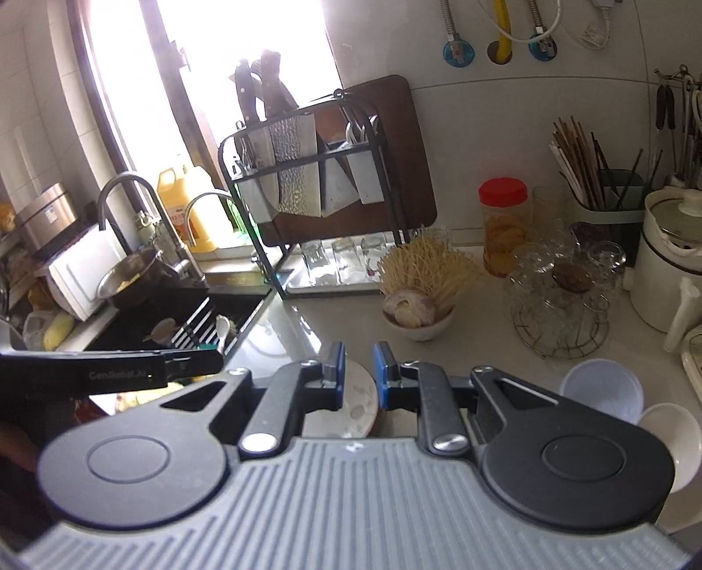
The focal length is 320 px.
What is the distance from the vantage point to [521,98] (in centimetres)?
47.1

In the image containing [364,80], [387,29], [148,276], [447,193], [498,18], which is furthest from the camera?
[148,276]

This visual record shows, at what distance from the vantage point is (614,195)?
431 millimetres

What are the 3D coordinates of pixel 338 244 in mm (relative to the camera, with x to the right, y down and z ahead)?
(-37, -49, 676)

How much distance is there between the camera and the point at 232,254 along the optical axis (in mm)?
973

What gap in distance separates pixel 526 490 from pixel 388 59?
2.089ft

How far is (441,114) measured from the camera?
543mm

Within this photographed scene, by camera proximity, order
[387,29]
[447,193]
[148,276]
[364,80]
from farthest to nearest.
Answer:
[148,276] > [447,193] > [364,80] > [387,29]

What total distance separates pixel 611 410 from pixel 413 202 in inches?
19.17

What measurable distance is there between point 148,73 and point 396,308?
1149 mm

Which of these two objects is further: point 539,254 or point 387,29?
point 387,29

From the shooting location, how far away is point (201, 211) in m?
0.904

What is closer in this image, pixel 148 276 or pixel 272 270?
pixel 272 270

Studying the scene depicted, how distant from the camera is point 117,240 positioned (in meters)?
1.043

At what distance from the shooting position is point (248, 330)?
2.167ft

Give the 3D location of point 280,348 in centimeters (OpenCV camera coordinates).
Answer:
(-14.2, 15.2, 58.9)

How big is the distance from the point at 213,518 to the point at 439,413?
0.168 ft

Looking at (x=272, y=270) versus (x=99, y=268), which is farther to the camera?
(x=99, y=268)

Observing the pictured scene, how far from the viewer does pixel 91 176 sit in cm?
98.3

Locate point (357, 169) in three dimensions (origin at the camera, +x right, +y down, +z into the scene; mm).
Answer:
(3, -159, 508)

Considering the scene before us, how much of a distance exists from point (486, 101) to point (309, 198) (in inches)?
14.65

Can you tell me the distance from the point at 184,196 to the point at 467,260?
80.7cm

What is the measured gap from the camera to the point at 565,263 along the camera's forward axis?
37.0cm
